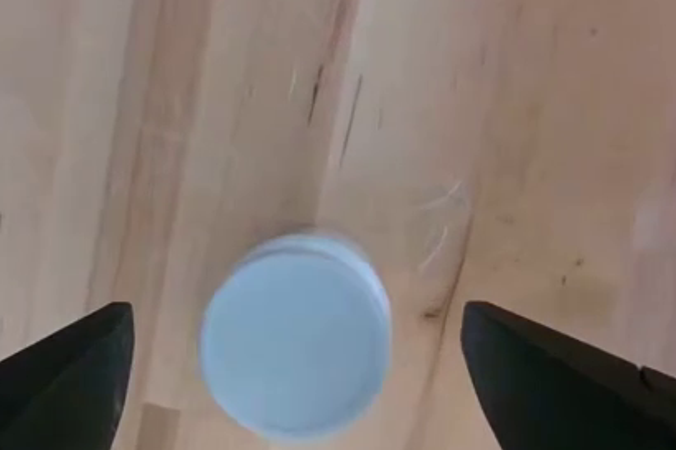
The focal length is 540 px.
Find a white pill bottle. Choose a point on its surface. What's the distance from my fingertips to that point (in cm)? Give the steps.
Where the fingertips would meet: pixel (314, 332), depth ≈ 10.9 cm
White pill bottle: pixel (295, 335), depth ≈ 9.8 cm
Forward = object depth − fingertip depth = 9.8 − 10.9 = -1.1 cm
Right of the fingertips ≈ -0.4 cm
Down from the fingertips ≈ -0.1 cm
Total distance = √(forward² + right² + down²) = √((-1.1)² + (-0.4)² + (-0.1)²) = 1.2 cm
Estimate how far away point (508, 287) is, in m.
0.158
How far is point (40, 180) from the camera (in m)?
0.180
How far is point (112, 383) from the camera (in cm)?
9.2
